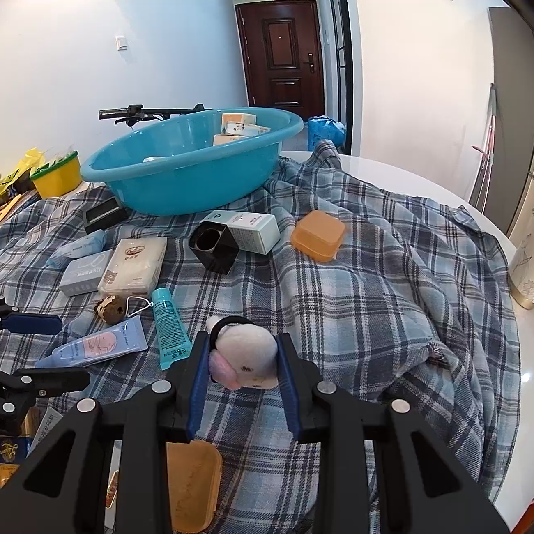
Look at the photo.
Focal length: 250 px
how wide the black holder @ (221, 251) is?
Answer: 2 inches
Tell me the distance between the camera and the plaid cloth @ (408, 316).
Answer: 6 inches
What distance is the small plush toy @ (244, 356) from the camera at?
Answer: 4 inches
